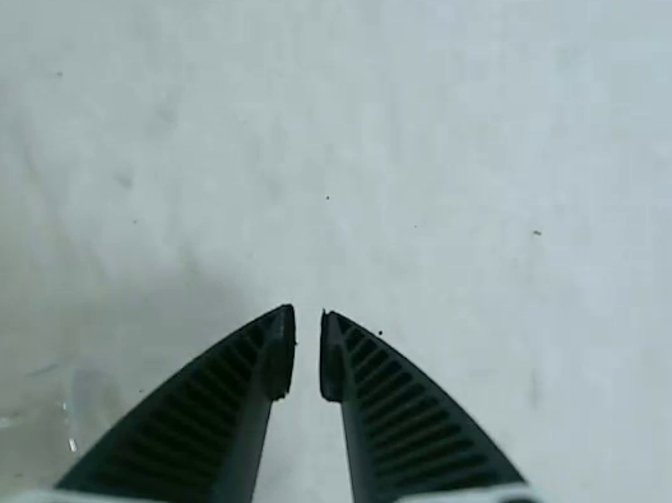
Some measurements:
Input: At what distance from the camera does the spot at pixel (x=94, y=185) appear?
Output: Around 15.5 centimetres
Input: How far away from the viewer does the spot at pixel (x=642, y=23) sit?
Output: Around 17.9 centimetres
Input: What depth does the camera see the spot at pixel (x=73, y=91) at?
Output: Around 15.7 centimetres
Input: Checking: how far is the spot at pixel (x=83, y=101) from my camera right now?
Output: Around 15.7 centimetres
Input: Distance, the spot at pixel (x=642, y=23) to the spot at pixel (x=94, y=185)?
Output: Around 16.9 centimetres
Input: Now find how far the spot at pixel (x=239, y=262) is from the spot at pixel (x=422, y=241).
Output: Around 5.2 centimetres
